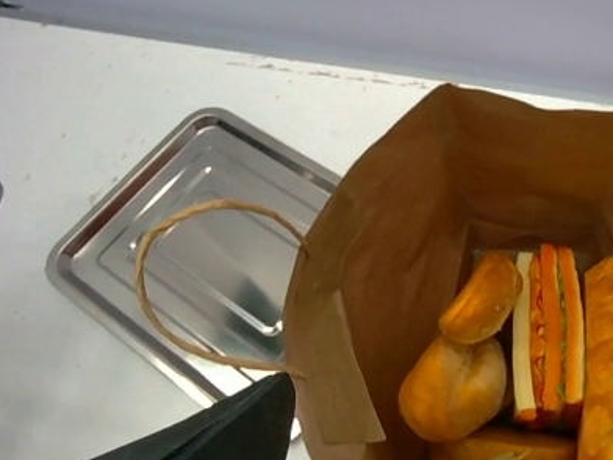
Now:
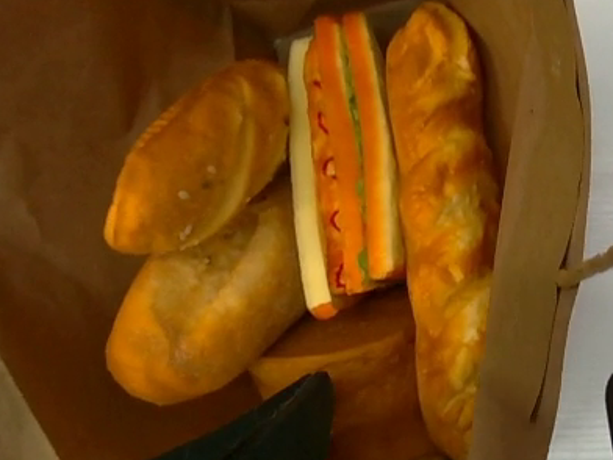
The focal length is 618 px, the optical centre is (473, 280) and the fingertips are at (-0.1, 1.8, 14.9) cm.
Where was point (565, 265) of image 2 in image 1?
out of view
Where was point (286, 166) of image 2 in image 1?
[509, 322]
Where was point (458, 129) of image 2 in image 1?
out of view
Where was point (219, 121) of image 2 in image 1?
[510, 278]
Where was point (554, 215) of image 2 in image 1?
out of view
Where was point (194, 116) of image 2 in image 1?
[502, 270]
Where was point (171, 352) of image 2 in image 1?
[447, 400]
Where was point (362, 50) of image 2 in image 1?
[570, 269]
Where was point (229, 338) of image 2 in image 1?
[475, 407]
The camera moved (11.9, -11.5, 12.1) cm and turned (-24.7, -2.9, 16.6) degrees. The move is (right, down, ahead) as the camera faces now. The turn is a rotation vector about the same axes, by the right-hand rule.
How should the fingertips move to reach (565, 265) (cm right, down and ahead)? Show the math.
Same point in image 1: out of view, so can't triangulate
Depth by eye ≈ 15.0 cm
Right of the camera = (x − centre x) × depth / focal length = (565 − 473) × 15.0 / 618 = 2.2 cm
Down from the camera = (y − centre y) × depth / focal length = (265 − 280) × 15.0 / 618 = -0.4 cm
Offset = (right, down, depth) − fingertips = (2.2, -0.4, 15.0) − (-0.1, 1.8, 14.9) = (2.3, -2.2, 0.1) cm
Between the fingers? no
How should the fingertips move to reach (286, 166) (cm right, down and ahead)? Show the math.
Same point in image 1: (509, 322)
Lens distortion: small
Without the rotation = (509, 322) rotated by (24.7, 2.9, -16.6) degrees = (515, 30)
Parallax in x = 515 − 286 = 229 px
Pixels from centre = 515 − 473 = 42 px
Depth = (focal length × move right − pixels from centre × move ahead) / parallax = (618 × 11.9 − 42 × 12.1) / 229 = (7354.2 − 508.2) / 229 = 6846 / 229 = 29.9 cm
Right of the camera = (x − centre x) × depth / focal length = (286 − 473) × 29.9 / 618 = -9.0 cm
Down from the camera = (y − centre y) × depth / focal length = (166 − 280) × 29.9 / 618 = -5.5 cm
Offset = (right, down, depth) − fingertips = (-9.0, -5.5, 29.9) − (-0.1, 1.8, 14.9) = (-8.9, -7.3, 15.0) cm
Between the fingers? no
